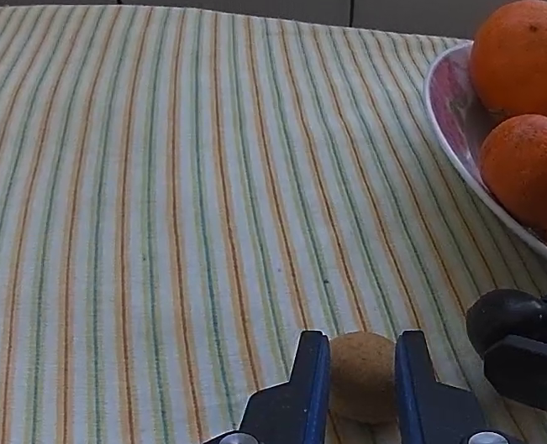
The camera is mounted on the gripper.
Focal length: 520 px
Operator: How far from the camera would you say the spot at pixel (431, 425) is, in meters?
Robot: I'd estimate 0.081 meters.
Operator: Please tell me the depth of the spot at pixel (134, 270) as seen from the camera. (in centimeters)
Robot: Estimated at 16.0 centimeters.
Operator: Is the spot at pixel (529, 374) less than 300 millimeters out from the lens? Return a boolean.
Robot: true
